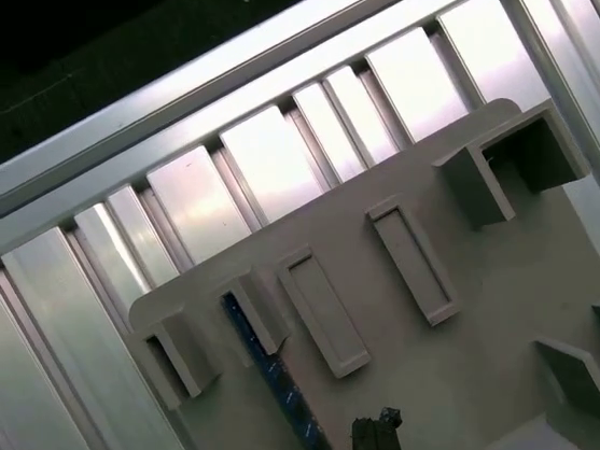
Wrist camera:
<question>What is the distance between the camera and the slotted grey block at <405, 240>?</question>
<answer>Roughly 18.9 cm from the viewpoint.</answer>
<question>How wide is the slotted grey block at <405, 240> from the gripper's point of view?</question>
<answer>Best guess: 1.8 cm.</answer>
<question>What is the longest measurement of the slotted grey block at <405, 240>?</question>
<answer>It's 5.8 cm long.</answer>
